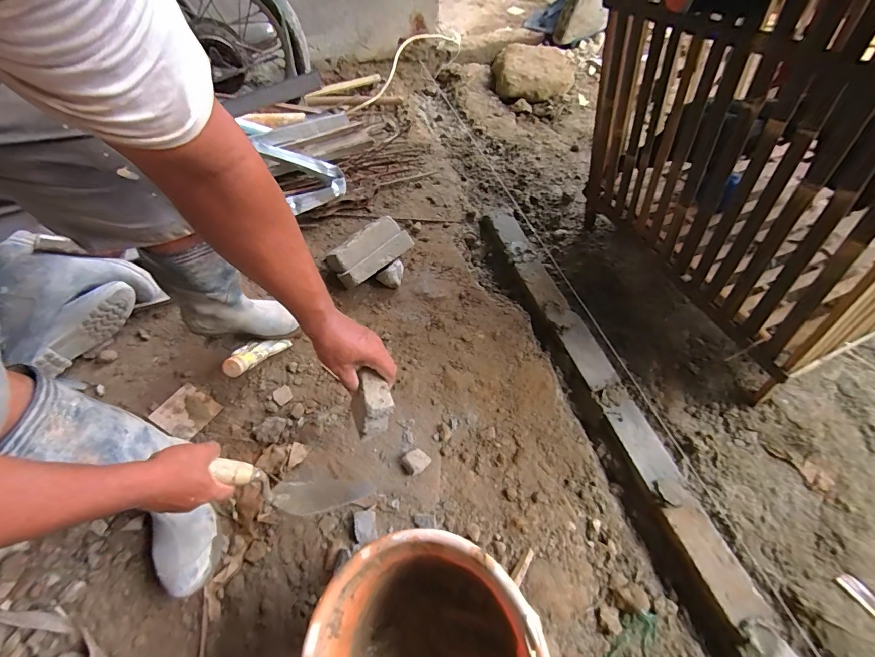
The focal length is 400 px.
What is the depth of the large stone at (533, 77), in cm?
165.0
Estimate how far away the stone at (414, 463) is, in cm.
77.9
